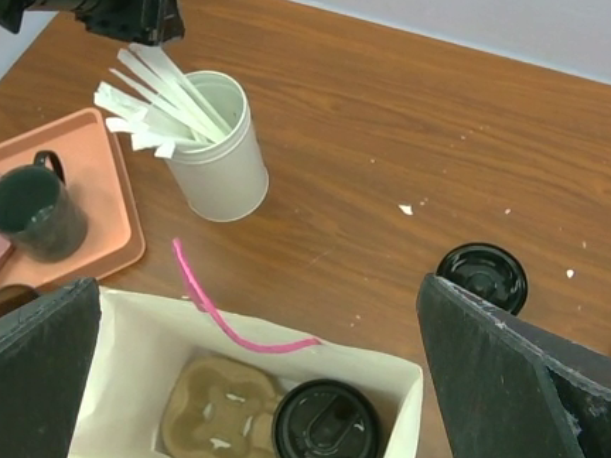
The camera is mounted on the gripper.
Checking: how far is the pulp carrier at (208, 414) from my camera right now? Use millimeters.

Estimated at 577 mm.

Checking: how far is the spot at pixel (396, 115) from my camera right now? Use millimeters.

Estimated at 729 mm.

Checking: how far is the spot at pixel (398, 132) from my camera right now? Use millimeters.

Estimated at 717 mm.

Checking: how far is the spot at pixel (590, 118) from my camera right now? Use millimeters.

Estimated at 704 mm.

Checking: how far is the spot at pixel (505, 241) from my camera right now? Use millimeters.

Estimated at 641 mm.

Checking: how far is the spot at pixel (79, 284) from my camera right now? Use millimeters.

Estimated at 132 mm.

